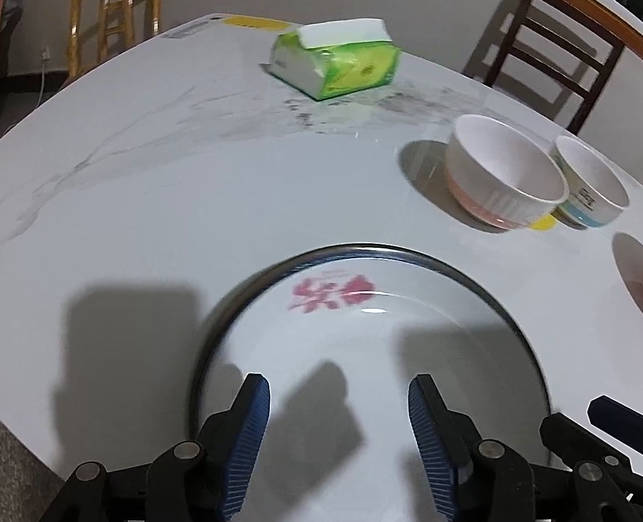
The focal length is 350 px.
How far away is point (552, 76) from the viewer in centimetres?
77.2

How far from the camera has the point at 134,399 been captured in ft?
0.527

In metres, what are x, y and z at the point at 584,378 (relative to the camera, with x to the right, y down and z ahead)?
(0.205, 0.087, 0.206)

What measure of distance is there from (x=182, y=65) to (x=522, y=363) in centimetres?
50.4

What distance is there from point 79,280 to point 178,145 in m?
0.153

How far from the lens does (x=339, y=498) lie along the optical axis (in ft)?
0.450

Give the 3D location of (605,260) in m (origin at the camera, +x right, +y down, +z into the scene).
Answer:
(0.314, -0.008, 0.297)

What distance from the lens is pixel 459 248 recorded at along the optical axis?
261 mm

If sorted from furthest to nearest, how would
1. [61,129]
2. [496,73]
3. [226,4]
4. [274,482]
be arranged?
[226,4], [496,73], [61,129], [274,482]

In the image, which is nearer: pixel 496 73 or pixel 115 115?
pixel 115 115

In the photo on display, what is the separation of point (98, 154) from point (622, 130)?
1.448 m

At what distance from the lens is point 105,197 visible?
9.57 inches

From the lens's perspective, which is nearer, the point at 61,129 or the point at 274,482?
the point at 274,482

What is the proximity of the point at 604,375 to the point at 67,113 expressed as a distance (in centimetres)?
62.1

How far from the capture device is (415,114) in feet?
1.268

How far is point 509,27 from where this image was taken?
73.3 centimetres

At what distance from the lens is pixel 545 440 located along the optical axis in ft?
0.424
